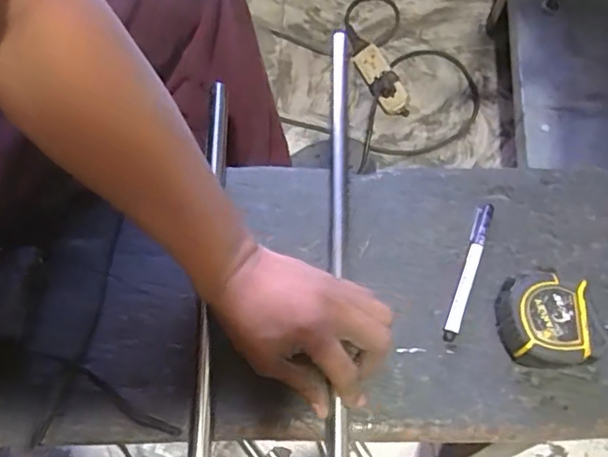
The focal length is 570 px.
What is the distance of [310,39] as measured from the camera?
1.100 metres

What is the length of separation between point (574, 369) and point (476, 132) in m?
0.617

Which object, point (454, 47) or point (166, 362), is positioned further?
point (454, 47)

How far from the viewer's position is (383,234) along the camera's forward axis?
0.534 m

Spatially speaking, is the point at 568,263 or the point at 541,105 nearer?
the point at 568,263

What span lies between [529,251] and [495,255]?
0.105ft

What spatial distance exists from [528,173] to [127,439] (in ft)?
1.429

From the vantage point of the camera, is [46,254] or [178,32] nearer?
[46,254]

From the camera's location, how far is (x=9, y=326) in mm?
453

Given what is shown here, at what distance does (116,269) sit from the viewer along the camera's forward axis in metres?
0.515

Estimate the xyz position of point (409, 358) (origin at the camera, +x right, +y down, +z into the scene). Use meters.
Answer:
(0.091, 0.111, 0.489)

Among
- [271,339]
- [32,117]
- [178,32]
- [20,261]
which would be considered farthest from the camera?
[178,32]

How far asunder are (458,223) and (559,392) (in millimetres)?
169

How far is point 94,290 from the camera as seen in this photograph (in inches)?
20.13

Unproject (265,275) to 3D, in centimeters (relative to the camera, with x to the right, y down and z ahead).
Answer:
(-3.0, 3.7, 44.5)

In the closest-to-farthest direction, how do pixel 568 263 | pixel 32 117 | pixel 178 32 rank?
pixel 32 117 → pixel 568 263 → pixel 178 32

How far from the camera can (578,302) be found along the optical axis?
0.465 metres

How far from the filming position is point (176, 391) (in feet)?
1.568

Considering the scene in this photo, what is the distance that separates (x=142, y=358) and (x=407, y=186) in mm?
289

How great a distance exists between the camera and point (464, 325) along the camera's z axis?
1.632ft

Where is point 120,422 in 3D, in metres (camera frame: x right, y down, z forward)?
(-0.149, 0.158, 0.464)

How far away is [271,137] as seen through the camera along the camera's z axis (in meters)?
0.781

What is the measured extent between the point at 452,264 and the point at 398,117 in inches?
22.43
